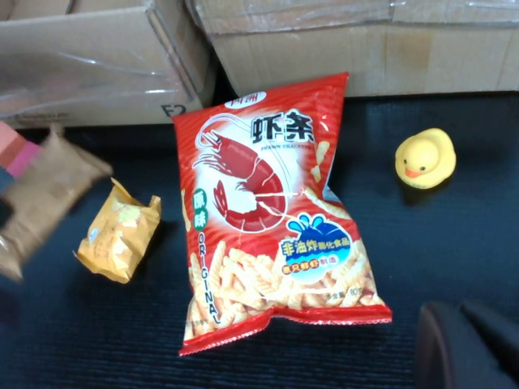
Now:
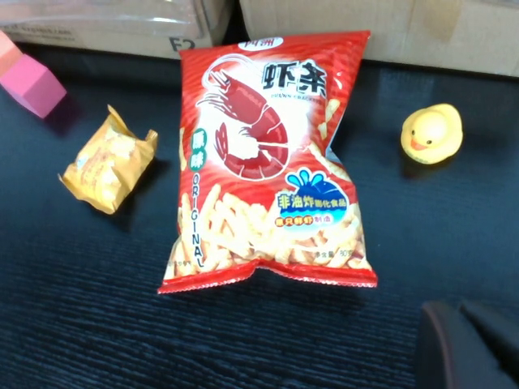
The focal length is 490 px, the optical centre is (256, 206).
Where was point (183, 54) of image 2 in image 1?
[176, 120]
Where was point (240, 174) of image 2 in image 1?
[242, 228]
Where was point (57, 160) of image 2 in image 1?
[70, 237]
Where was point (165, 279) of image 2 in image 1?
[185, 340]
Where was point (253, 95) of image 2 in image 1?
[244, 150]
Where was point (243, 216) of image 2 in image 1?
[251, 269]
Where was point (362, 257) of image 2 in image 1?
[373, 293]
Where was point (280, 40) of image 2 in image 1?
[264, 94]
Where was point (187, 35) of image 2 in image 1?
[177, 101]
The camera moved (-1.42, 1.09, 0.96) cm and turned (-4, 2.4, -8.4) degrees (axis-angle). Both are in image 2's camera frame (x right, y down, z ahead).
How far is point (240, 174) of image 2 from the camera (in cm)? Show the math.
Match in image 1: (242, 228)
Lens distortion: small
Without the rotation = (242, 228) rotated by (4, -2.4, 8.4) degrees = (221, 190)
Parallax in x = 221 - 240 = -19 px
Pixels from centre = 221 - 256 = -35 px
Depth = (focal length * move right - pixels from centre * move ahead) / parallax = (490 * (-1.42) - (-35) * 0.96) / (-19) = (-695.8 - (-33.6)) / (-19) = -662.2 / (-19) = 34.9 cm
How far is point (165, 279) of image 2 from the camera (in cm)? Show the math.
Match in image 1: (185, 340)
Lens distortion: small
Without the rotation = (185, 340) rotated by (4, -2.4, 8.4) degrees = (149, 292)
Parallax in x = 149 - 165 = -16 px
Pixels from centre = 149 - 256 = -107 px
Depth = (focal length * move right - pixels from centre * move ahead) / parallax = (490 * (-1.42) - (-107) * 0.96) / (-16) = (-695.8 - (-102.72)) / (-16) = -593.08 / (-16) = 37.1 cm
